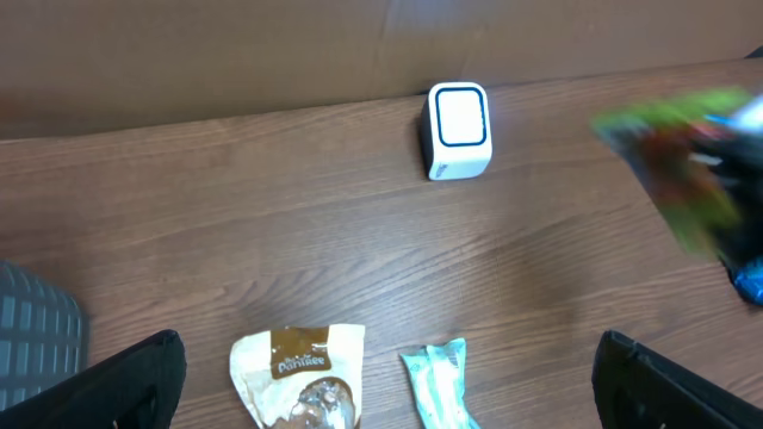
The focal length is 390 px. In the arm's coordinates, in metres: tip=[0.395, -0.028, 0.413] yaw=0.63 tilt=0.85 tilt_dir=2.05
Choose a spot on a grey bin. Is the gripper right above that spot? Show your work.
Grey bin: pixel (43, 319)
Where the gripper would land: (327, 367)
Offset right in the picture ≈ -0.270 m
Offset up in the picture ≈ 0.037 m
Picture right, in the arm's axes = (cos(yaw), sin(yaw)) = (cos(0.63), sin(0.63)) = (0.808, 0.589)
Picture up, in the arm's axes = (-sin(yaw), cos(yaw)) = (-0.589, 0.808)
Move = offset right · picture right + offset up · picture up = -0.270 · (0.808, 0.589) + 0.037 · (-0.589, 0.808) = (-0.240, -0.129) m
Goal = tip + move = (0.395, -0.028) + (-0.240, -0.129) = (0.155, -0.157) m
Length of the move = √((-0.240)² + (-0.129)²) = 0.272 m
Lined up (within 0.02 m)? 0.272 ≥ 0.02, so no
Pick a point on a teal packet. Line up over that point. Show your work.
Teal packet: pixel (435, 365)
Where the gripper would land: (327, 367)
Offset right in the picture ≈ 0.135 m
Offset up in the picture ≈ 0.003 m
Picture right, in the arm's axes = (cos(yaw), sin(yaw)) = (cos(0.63), sin(0.63)) = (0.808, 0.589)
Picture up, in the arm's axes = (-sin(yaw), cos(yaw)) = (-0.589, 0.808)
Move = offset right · picture right + offset up · picture up = 0.135 · (0.808, 0.589) + 0.003 · (-0.589, 0.808) = (0.107, 0.082) m
Goal = tip + move = (0.395, -0.028) + (0.107, 0.082) = (0.502, 0.054) m
Length of the move = √(0.107² + 0.082²) = 0.135 m
Lined up already (within 0.02 m)? 0.135 ≥ 0.02, so no
